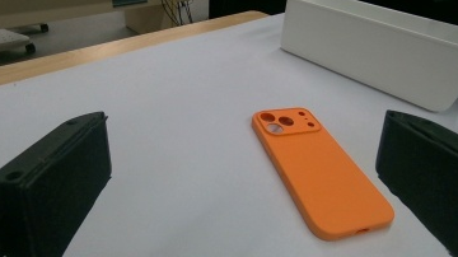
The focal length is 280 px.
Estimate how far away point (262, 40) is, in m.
0.531
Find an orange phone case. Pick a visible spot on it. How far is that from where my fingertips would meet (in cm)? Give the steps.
Where the fingertips would meet: at (237, 122), depth ≈ 11.4 cm
Orange phone case: at (345, 209), depth ≈ 22.0 cm
Ahead = object depth − fingertip depth = 22.0 − 11.4 = 10.6 cm
Right of the fingertips ≈ 9.6 cm
Down from the fingertips ≈ 7.7 cm
Distance = √(ahead² + right² + down²) = √(10.6² + 9.6² + 7.7²) = 16.2 cm
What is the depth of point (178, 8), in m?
1.742
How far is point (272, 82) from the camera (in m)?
0.402
